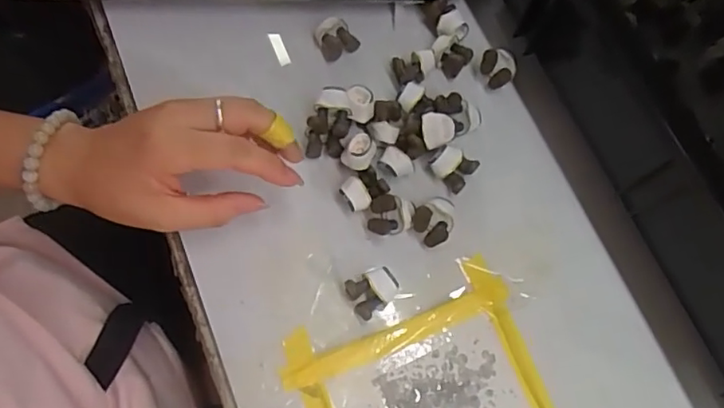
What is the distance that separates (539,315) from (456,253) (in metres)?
0.06

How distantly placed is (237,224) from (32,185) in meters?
0.11

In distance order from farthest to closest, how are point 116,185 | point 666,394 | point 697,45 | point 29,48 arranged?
point 29,48, point 697,45, point 666,394, point 116,185

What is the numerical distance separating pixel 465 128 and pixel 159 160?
0.20 meters

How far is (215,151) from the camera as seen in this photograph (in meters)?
0.29

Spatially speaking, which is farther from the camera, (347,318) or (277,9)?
(277,9)

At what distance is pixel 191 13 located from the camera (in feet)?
1.30

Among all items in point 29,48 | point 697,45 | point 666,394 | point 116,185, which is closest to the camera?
point 116,185

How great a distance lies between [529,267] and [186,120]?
221 millimetres

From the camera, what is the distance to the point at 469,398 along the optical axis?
0.33 metres

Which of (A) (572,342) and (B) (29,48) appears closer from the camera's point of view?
(A) (572,342)

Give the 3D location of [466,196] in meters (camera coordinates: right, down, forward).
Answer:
(0.066, -0.005, 0.365)

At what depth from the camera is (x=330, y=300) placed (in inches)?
13.64

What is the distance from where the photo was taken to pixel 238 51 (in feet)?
1.32

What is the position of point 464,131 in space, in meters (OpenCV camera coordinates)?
(0.068, -0.048, 0.383)

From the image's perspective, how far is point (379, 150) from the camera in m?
0.37

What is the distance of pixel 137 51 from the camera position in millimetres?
397

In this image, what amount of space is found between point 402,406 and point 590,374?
11.7cm

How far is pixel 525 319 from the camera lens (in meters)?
0.35

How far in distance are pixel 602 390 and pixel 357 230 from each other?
0.18m

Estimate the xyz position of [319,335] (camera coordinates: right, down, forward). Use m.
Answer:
(-0.025, 0.078, 0.340)

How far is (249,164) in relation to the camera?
0.982ft

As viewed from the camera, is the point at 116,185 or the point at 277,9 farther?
the point at 277,9
